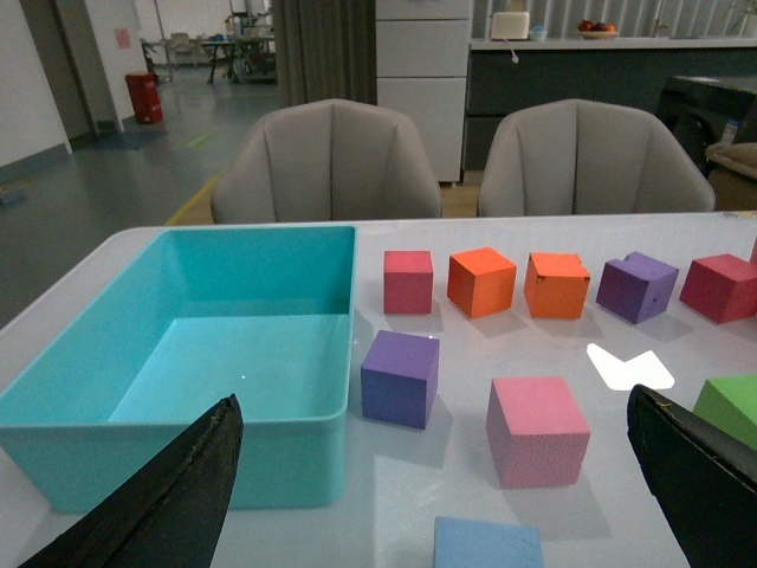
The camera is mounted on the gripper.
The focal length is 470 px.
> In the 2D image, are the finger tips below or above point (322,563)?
above
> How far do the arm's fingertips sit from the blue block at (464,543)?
approx. 20.9 centimeters
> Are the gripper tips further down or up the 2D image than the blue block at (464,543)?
up
